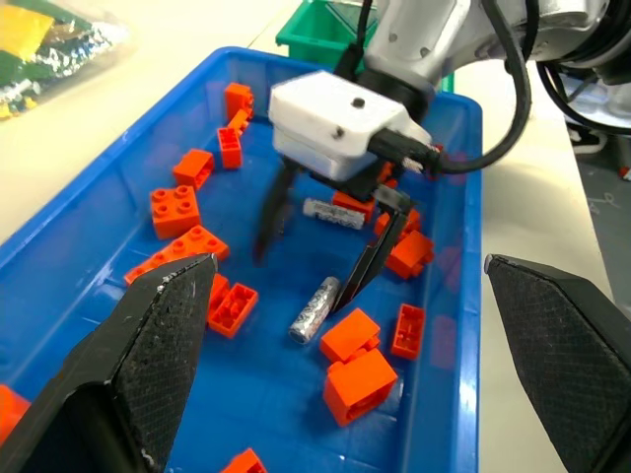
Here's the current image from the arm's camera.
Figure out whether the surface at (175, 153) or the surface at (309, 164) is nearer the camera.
The surface at (309, 164) is closer.
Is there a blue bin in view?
Yes.
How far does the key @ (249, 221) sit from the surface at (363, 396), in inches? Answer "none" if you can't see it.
none
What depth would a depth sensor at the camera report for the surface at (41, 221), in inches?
It's roughly 8.0 inches from the lens.
